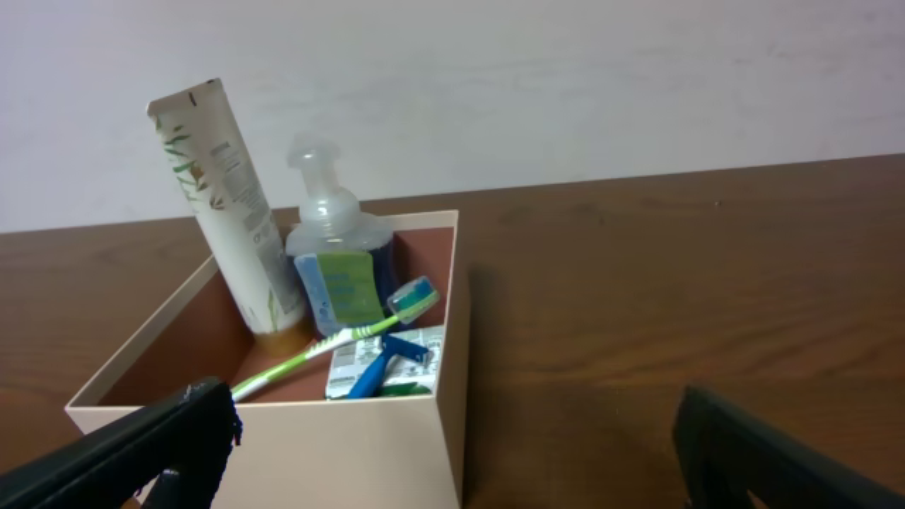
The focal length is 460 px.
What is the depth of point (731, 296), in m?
0.366
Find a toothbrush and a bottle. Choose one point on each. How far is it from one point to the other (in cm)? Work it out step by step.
Toothbrush: at (413, 299), depth ≈ 33.4 cm
Bottle: at (341, 242), depth ≈ 31.3 cm
Difference across the image ≈ 6.3 cm
Depth difference = 33.4 − 31.3 = 2.1 cm
Total distance = √(difference across the image² + depth difference²) = √(6.3² + 2.1²) = 6.6 cm
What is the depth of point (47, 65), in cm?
57.9
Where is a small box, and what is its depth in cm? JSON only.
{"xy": [359, 453], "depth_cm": 21.9}
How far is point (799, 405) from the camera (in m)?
0.274
